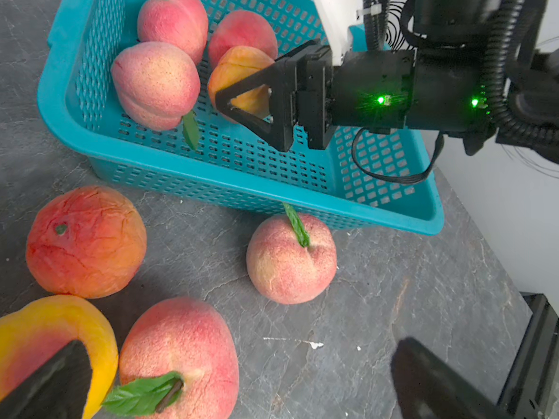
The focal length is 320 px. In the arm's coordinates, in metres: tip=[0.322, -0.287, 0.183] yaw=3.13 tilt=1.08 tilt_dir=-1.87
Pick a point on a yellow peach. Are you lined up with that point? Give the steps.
Yellow peach: at (34, 342)
Where the gripper would land, going straight down: (143, 364)
Offset right in the picture ≈ -0.058 m
Offset up in the picture ≈ 0.008 m
Picture right, in the arm's axes = (cos(yaw), sin(yaw)) = (cos(3.13), sin(3.13)) = (-1.000, 0.012)
Picture up, in the arm's axes = (-sin(yaw), cos(yaw)) = (-0.012, -1.000)
Move = offset right * picture right + offset up * picture up = -0.058 * (-1.000, 0.012) + 0.008 * (-0.012, -1.000) = (0.058, -0.009) m
New position = tip + move = (0.322, -0.287) + (0.058, -0.009) = (0.380, -0.296) m
Length of the move = sqrt(0.058^2 + (-0.009)^2) = 0.059 m
Lined up (within 0.02 m)? 0.059 >= 0.02, so no
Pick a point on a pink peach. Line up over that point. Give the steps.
Pink peach: at (182, 366)
Where the gripper would land, going straight down: (143, 364)
Offset right in the picture ≈ 0.021 m
Offset up in the picture ≈ -0.002 m
Picture right, in the arm's axes = (cos(yaw), sin(yaw)) = (cos(3.13), sin(3.13)) = (-1.000, 0.012)
Picture up, in the arm's axes = (-sin(yaw), cos(yaw)) = (-0.012, -1.000)
Move = offset right * picture right + offset up * picture up = 0.021 * (-1.000, 0.012) + (-0.002) * (-0.012, -1.000) = (-0.021, 0.002) m
New position = tip + move = (0.322, -0.287) + (-0.021, 0.002) = (0.301, -0.285) m
Length of the move = sqrt((-0.021)^2 + 0.002^2) = 0.021 m
Lined up to begin with (within 0.02 m)? 0.021 >= 0.02, so no
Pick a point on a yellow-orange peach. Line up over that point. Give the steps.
Yellow-orange peach: at (239, 73)
Where the gripper would land, going straight down: (143, 364)
Offset right in the picture ≈ 0.045 m
Offset up in the picture ≈ 0.211 m
Picture right, in the arm's axes = (cos(yaw), sin(yaw)) = (cos(3.13), sin(3.13)) = (-1.000, 0.012)
Picture up, in the arm's axes = (-sin(yaw), cos(yaw)) = (-0.012, -1.000)
Move = offset right * picture right + offset up * picture up = 0.045 * (-1.000, 0.012) + 0.211 * (-0.012, -1.000) = (-0.048, -0.210) m
New position = tip + move = (0.322, -0.287) + (-0.048, -0.210) = (0.274, -0.497) m
Length of the move = sqrt((-0.048)^2 + (-0.210)^2) = 0.215 m
Lined up to begin with (within 0.02 m)? 0.215 >= 0.02, so no
